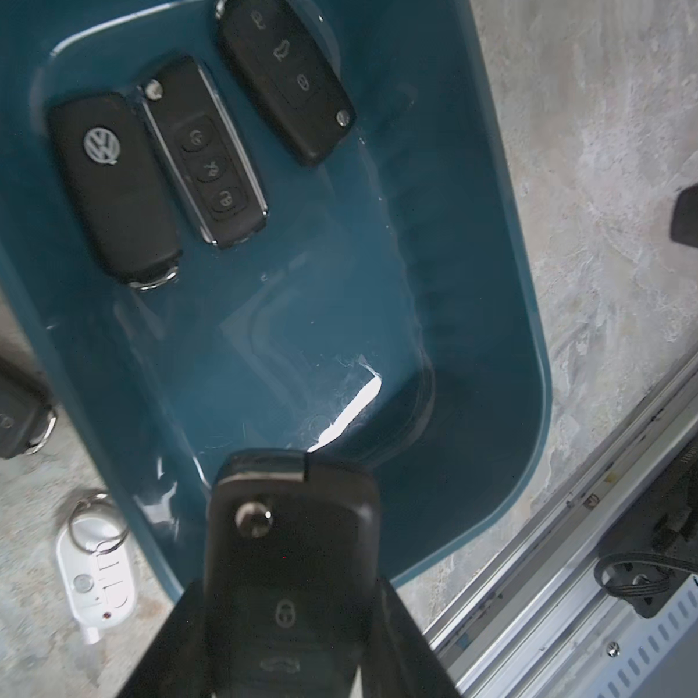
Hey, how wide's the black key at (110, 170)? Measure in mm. approx. 33 millimeters
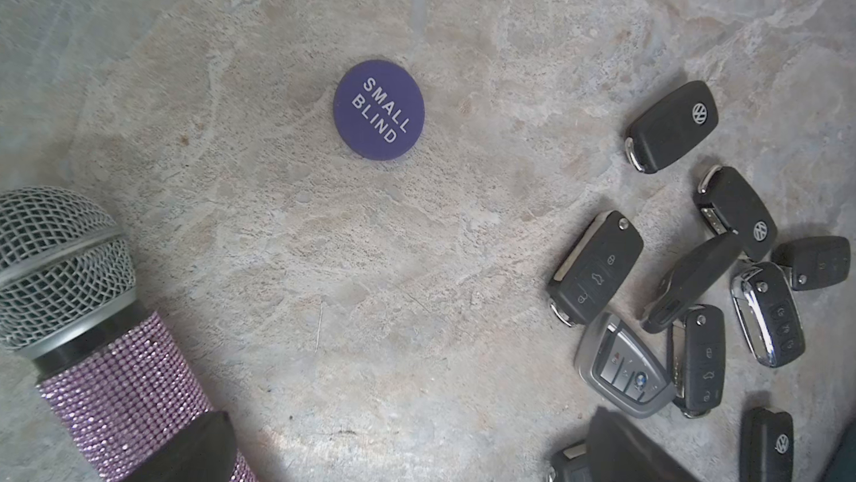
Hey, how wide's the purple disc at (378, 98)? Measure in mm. approx. 46 millimeters
